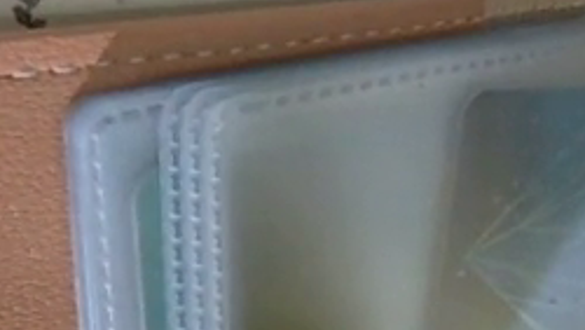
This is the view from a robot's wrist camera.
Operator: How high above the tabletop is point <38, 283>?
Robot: 0 millimetres.
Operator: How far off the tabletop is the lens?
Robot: 76 millimetres.
